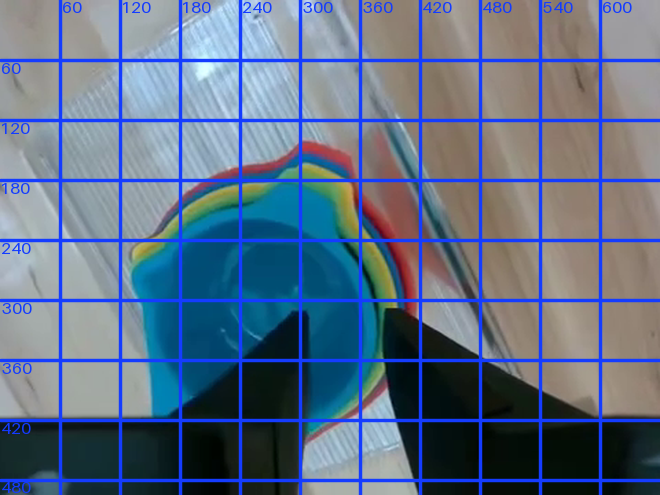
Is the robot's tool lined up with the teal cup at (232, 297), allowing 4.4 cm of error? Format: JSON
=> {"estimate": true}
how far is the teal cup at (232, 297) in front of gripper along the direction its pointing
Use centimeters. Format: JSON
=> {"estimate_cm": 1.8}
